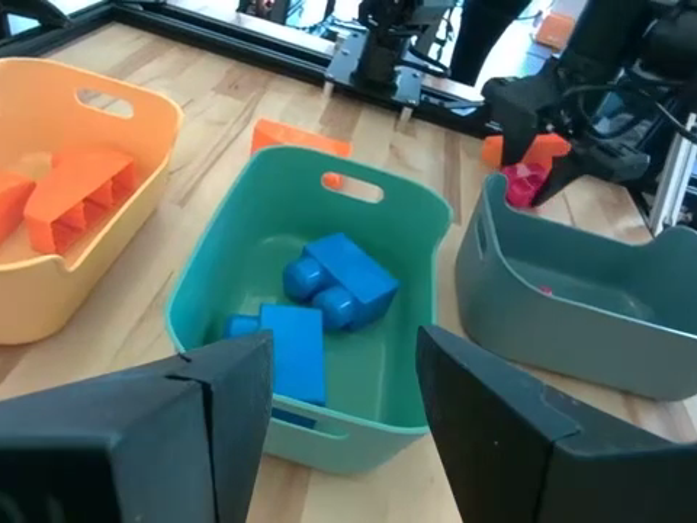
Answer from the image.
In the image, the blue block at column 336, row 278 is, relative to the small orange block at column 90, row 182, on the right.
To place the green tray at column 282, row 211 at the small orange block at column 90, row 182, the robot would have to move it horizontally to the left in the image.
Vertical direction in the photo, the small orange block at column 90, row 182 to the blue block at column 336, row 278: down.
